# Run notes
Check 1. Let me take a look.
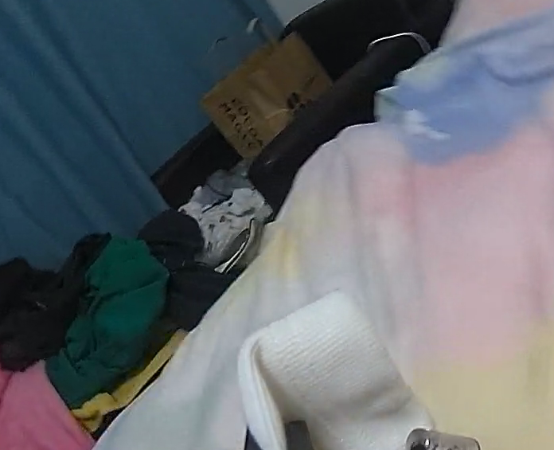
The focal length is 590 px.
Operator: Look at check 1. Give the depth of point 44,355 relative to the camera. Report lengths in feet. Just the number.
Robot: 3.6
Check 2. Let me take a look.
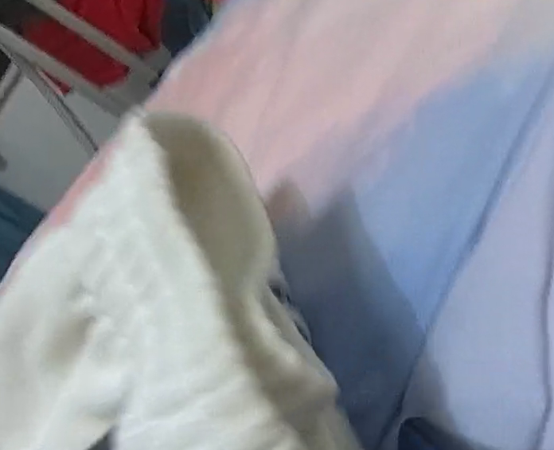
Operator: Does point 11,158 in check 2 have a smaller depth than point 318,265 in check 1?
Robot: No
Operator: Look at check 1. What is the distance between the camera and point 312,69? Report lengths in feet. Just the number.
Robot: 4.5
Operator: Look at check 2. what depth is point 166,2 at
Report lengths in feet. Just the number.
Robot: 4.4
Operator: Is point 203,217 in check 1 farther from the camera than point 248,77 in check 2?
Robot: Yes
